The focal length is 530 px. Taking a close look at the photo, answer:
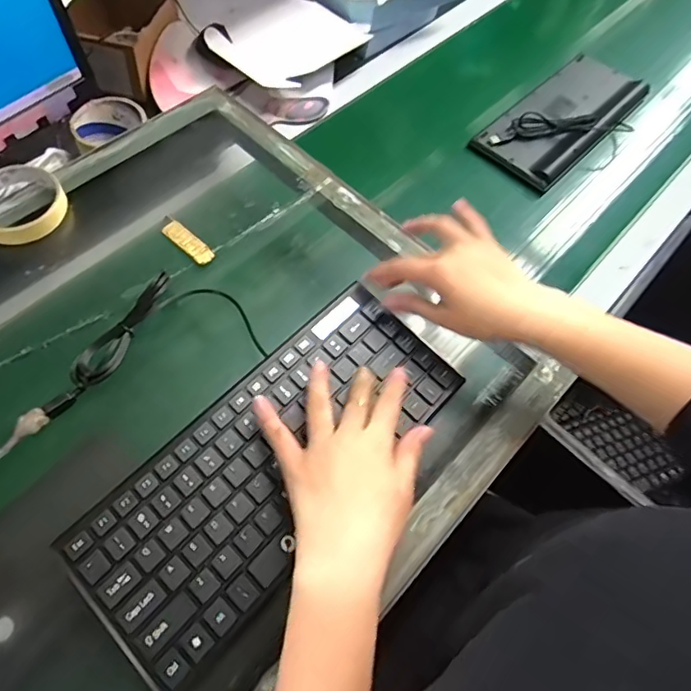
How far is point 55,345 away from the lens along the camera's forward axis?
0.424 meters

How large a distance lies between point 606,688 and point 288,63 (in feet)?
2.812

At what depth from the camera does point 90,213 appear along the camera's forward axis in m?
0.520

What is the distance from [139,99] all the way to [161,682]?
0.665 m

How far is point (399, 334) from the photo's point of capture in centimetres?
44.8

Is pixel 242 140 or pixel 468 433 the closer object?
pixel 468 433

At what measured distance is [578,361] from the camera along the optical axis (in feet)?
1.299

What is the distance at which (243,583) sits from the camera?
1.158 ft

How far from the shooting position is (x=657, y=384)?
0.384 metres

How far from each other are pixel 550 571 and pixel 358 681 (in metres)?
0.117

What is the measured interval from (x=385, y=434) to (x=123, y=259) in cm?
29.0

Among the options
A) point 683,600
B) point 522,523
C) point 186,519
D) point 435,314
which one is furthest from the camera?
point 522,523

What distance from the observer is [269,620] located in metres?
0.353

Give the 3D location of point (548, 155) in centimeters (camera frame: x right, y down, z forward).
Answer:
(29.3, -27.9, 78.1)

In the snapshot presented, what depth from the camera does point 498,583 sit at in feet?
1.026

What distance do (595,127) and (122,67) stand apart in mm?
652

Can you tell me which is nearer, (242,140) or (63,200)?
(63,200)

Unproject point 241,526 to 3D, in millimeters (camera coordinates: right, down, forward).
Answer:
(-73, 122, 365)

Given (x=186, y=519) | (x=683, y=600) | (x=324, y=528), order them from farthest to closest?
(x=186, y=519)
(x=324, y=528)
(x=683, y=600)

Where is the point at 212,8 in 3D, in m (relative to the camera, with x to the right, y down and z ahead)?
(-0.218, -0.552, 0.804)

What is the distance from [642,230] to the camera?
3.919 ft

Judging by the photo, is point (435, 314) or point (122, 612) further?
point (435, 314)

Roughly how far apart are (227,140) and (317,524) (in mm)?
455
